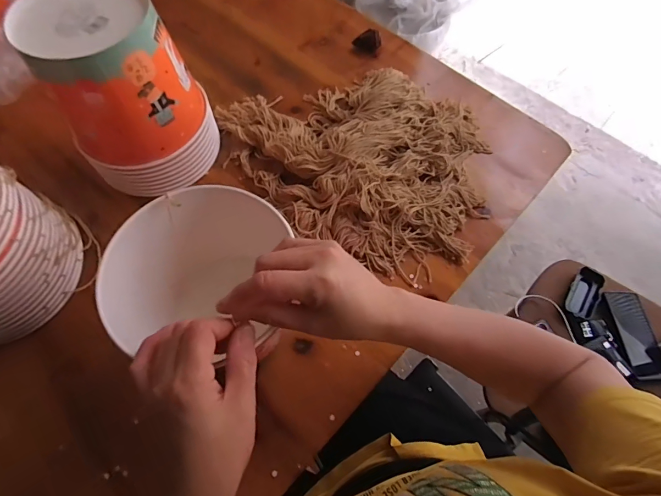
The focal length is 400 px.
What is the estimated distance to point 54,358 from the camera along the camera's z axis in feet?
1.473

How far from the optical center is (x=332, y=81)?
2.003 feet

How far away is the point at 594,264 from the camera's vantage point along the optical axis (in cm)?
128.6

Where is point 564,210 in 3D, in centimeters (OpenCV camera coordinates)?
(77.6, -12.3, 127.5)

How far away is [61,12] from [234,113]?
217mm

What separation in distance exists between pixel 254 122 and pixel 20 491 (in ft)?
1.544

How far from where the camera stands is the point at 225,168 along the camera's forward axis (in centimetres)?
54.3

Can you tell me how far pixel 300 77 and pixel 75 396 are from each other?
51.1 cm

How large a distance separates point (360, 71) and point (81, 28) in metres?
0.373

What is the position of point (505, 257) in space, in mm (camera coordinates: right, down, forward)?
(556, 29, 1230)

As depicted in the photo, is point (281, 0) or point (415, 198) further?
point (281, 0)

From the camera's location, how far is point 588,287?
764mm

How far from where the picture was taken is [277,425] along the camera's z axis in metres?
0.411

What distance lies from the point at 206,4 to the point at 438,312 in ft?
2.107

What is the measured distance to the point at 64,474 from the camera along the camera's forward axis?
40.8 cm

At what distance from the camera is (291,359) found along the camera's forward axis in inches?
17.24

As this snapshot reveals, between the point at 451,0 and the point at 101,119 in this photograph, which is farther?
the point at 451,0

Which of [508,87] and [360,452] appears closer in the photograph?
[360,452]

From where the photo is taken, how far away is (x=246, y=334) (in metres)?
0.297

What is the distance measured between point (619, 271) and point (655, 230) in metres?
0.191

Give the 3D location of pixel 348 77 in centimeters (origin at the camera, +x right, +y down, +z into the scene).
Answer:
(2.9, -26.4, 61.7)

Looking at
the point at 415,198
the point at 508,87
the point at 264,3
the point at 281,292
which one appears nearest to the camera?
the point at 281,292

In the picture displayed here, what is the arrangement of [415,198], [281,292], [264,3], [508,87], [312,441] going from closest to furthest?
[281,292] < [312,441] < [415,198] < [264,3] < [508,87]
